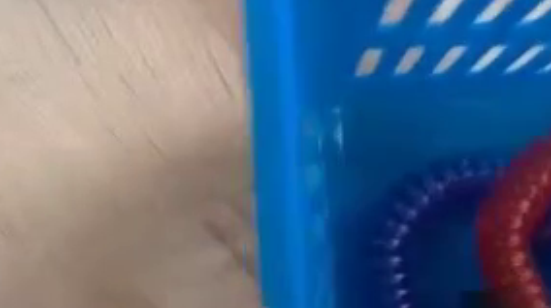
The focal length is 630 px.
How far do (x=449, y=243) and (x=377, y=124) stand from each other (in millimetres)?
26

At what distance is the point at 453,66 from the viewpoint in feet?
0.355

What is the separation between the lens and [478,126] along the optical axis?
0.119 meters

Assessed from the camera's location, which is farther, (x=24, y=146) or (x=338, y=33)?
(x=24, y=146)

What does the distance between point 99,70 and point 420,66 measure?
0.203 feet

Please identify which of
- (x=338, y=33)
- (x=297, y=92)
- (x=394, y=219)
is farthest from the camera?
(x=394, y=219)

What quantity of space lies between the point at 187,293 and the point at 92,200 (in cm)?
2.6

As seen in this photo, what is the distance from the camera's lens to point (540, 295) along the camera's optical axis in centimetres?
9.8

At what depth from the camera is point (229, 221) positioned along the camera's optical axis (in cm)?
12.7

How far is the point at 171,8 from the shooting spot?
0.421 feet

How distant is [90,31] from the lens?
12.8 cm

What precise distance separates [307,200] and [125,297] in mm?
67

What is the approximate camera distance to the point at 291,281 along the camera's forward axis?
6.7 centimetres

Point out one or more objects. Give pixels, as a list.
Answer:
- blue slotted plastic basket [307,111]

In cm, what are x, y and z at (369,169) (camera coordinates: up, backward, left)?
(-0.3, -11.9, -1.8)

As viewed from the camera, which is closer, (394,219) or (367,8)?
(367,8)

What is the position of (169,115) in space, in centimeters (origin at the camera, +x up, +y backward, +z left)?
(0.7, -12.7, 2.0)

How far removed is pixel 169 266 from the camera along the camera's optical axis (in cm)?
12.6
